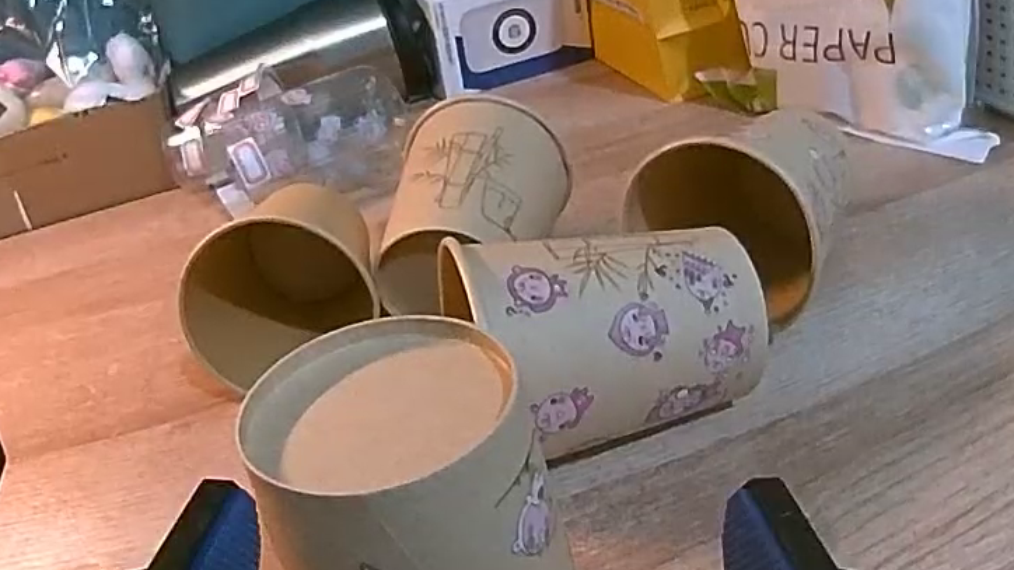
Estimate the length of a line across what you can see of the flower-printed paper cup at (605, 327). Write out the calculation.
Actual span ≈ 5.6 cm
Edge pixels: (601, 236), (611, 442)
Apparent span = √((611 - 601)² + (442 - 236)²) = 206 px
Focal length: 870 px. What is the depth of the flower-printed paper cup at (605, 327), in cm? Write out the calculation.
Distance = focal length × actual span / apparent span = 870 × 5.6 / 206 = 23.7 cm
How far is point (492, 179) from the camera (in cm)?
30.9
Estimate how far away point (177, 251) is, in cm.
43.6
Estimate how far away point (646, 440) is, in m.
0.25
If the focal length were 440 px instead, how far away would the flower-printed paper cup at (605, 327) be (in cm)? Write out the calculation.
Distance = focal length × actual span / apparent span = 440 × 5.6 / 206 = 12.0 cm
